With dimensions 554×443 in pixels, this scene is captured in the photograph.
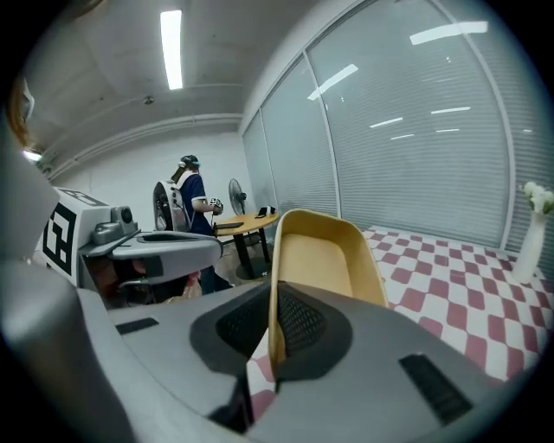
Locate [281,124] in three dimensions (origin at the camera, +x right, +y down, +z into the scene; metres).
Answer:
(0.054, -1.103, 1.322)

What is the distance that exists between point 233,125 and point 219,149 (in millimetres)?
694

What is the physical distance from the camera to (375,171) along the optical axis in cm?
67.3

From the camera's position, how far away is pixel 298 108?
1.032 meters

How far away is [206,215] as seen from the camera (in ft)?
8.713

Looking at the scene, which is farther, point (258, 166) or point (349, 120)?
point (258, 166)

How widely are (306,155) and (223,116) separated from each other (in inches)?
86.21

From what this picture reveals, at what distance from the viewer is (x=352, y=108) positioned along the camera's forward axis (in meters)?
0.635

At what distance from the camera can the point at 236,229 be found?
131.9cm

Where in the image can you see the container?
(325, 259)

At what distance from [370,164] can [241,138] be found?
2.928 m

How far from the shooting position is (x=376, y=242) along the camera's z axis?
55.0 centimetres

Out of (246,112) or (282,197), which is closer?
(282,197)

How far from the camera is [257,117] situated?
176.5 centimetres

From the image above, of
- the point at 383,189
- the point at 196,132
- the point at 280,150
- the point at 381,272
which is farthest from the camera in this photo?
the point at 196,132

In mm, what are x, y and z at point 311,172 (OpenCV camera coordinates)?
(320, -437, 1169)

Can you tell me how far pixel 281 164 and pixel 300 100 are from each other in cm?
75.9

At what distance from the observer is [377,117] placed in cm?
53.1
